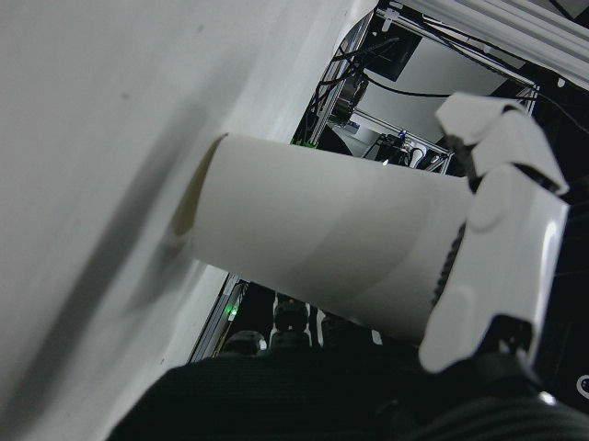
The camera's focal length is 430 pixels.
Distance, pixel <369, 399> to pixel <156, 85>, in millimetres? 78
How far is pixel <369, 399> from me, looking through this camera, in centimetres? 8.4
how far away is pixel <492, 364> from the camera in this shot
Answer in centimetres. 6.9
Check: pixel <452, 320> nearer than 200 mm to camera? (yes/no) yes
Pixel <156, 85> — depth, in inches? 3.5
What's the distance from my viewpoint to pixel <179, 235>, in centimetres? 16.6
